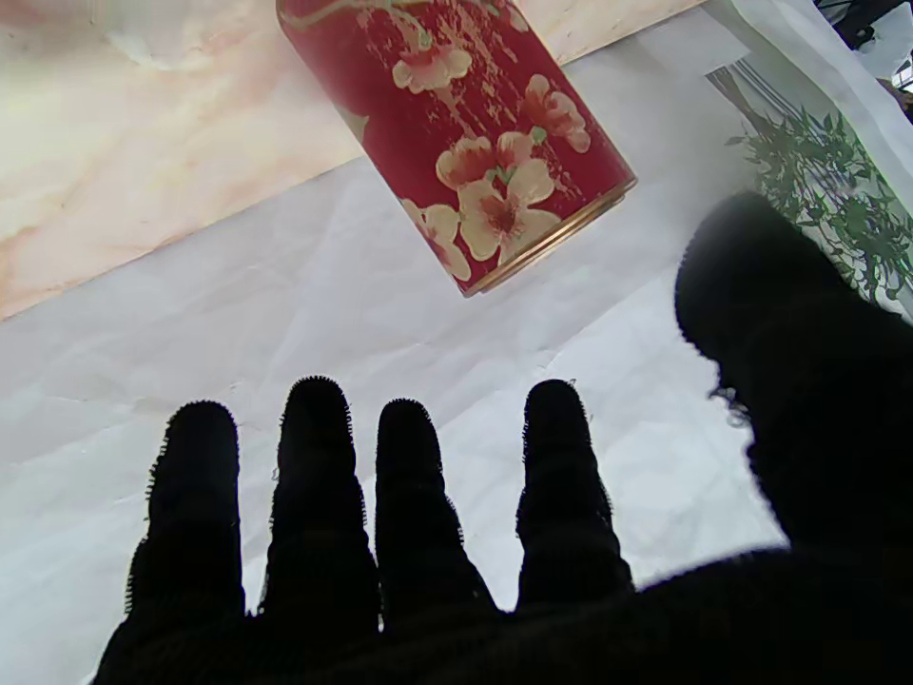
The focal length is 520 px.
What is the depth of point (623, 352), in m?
0.494
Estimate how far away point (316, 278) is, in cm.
41.9
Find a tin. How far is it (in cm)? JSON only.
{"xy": [473, 144], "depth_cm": 21.0}
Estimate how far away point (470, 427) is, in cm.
42.8
